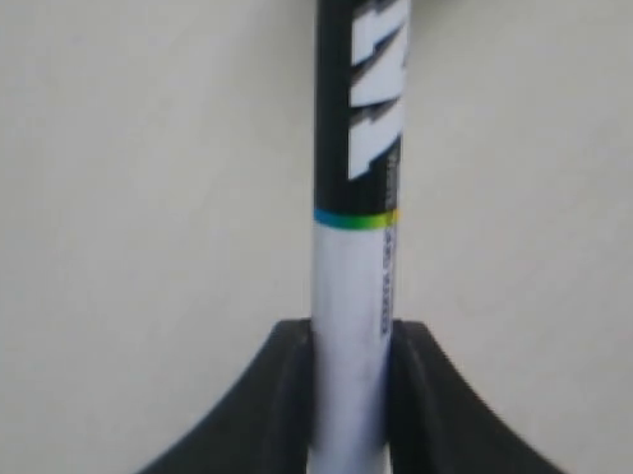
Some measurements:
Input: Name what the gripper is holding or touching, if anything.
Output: A black and white marker
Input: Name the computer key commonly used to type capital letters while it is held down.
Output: The Shift key
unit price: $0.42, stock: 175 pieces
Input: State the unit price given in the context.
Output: $0.42
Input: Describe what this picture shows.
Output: A blurry close-up shows a black and white marker with a thin rainbow-coloured band between two dark gripper fingers, against a pale surface.
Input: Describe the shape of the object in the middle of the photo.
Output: Long, thin cylinder
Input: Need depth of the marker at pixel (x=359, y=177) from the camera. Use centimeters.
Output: Looks like 9.2 centimeters.
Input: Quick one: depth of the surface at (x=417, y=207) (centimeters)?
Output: The surface at (x=417, y=207) sits about 19.2 centimeters away.
